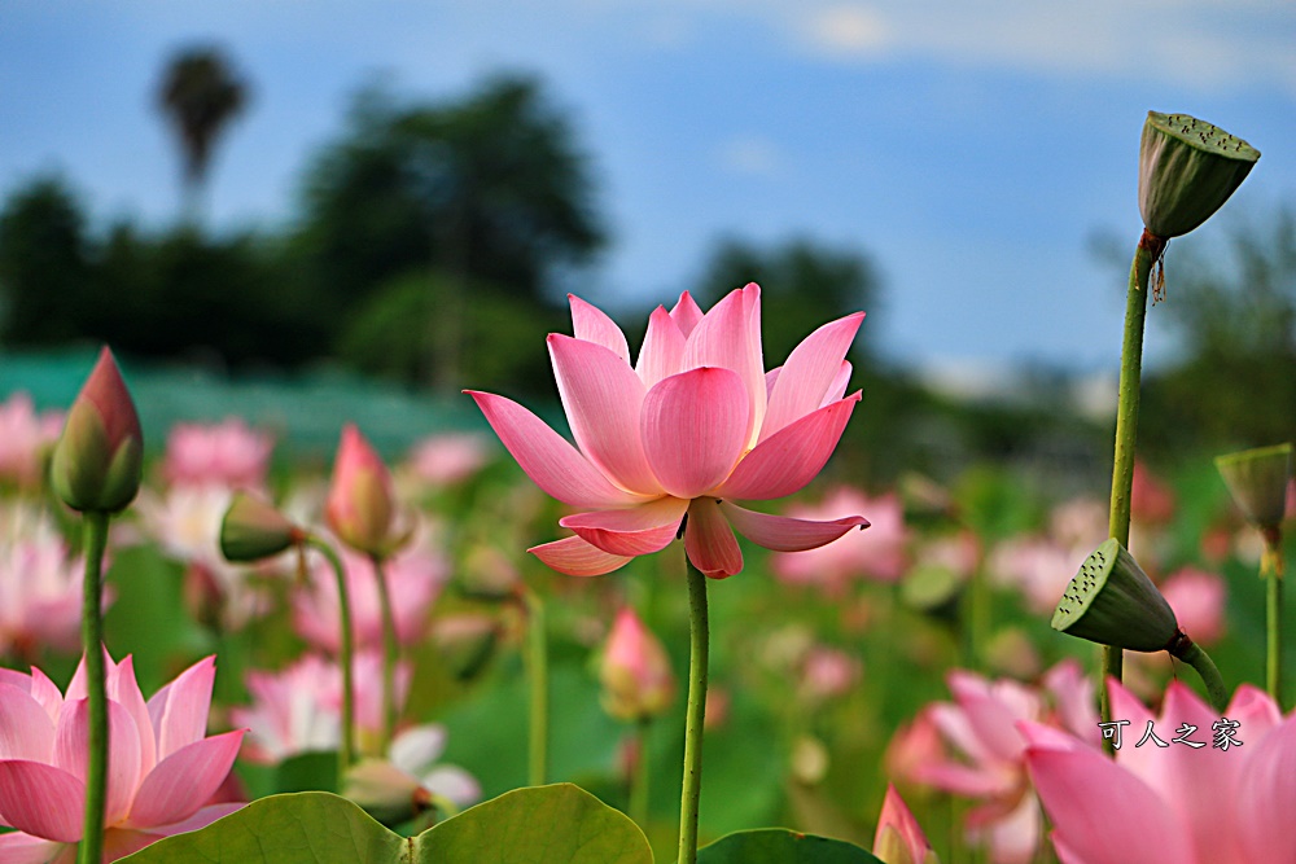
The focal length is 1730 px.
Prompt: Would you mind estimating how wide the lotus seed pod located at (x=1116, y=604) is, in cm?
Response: ~7.0 centimeters

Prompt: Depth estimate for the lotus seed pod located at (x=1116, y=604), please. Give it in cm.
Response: ~99.1 centimeters

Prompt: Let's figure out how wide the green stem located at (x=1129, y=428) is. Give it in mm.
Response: ~12 millimeters

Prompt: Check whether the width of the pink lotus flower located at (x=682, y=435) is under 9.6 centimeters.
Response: no

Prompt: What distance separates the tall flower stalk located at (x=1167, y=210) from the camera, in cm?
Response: ~101.4 centimeters

